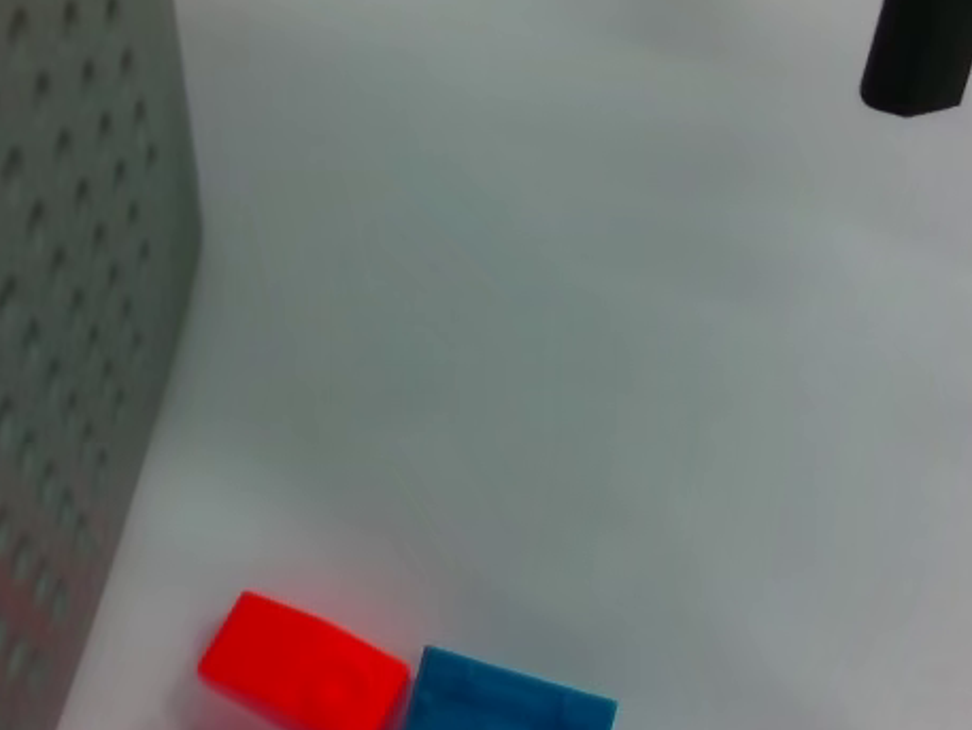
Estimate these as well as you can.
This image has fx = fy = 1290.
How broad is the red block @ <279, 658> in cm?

1.7 cm.

